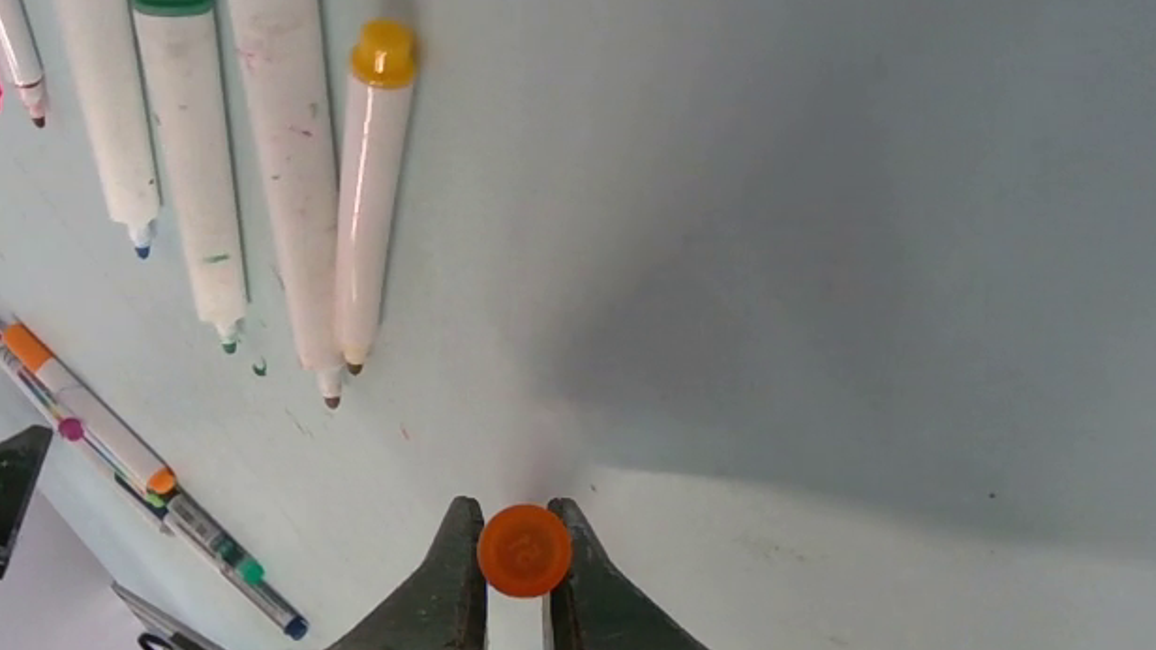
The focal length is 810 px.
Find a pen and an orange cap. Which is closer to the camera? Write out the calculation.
Pen: at (171, 0), depth ≈ 13.8 cm
Orange cap: at (526, 545), depth ≈ 11.4 cm
Comparison: 11.4 < 13.8
Closer to the camera: orange cap
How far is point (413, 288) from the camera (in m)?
0.159
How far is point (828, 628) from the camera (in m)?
0.140
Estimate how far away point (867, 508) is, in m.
0.117
